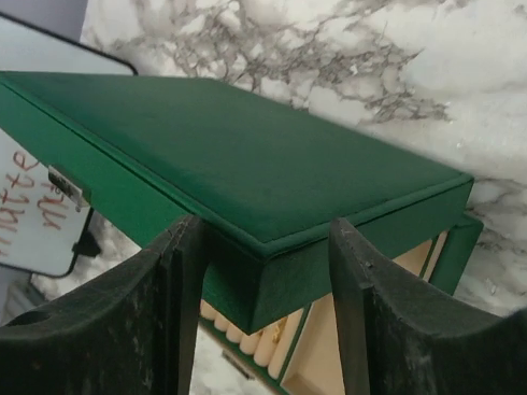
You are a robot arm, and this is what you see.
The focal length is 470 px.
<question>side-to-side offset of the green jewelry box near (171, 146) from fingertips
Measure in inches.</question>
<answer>left 1.7</answer>
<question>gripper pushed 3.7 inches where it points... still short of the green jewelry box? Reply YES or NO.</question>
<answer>NO.</answer>
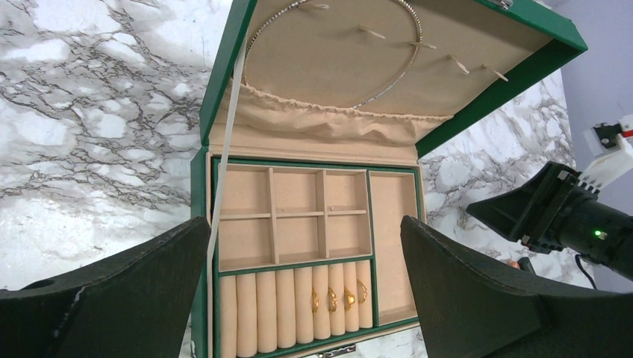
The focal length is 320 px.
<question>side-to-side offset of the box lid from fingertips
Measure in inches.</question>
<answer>right 1.0</answer>
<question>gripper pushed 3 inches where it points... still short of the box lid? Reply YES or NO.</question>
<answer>YES.</answer>
